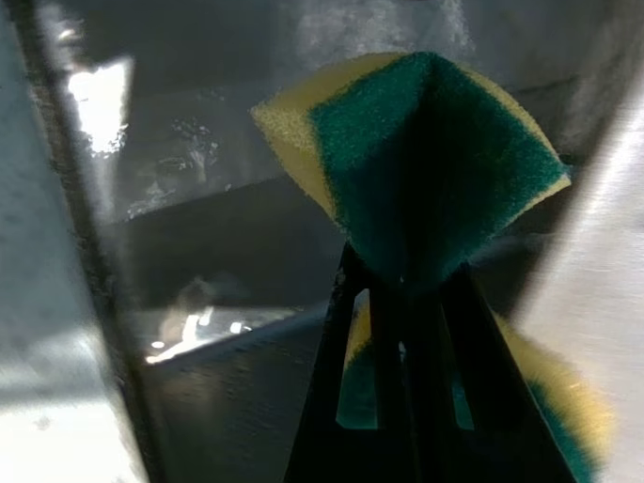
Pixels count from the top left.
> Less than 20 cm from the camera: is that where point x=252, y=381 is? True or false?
False
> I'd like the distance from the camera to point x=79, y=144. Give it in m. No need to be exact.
About 0.34 m
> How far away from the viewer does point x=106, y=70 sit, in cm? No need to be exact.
About 34 cm
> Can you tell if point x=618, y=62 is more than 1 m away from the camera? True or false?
False
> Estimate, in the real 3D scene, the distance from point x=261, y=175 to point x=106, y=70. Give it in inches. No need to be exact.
About 4 in
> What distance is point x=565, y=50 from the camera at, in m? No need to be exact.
About 0.49 m
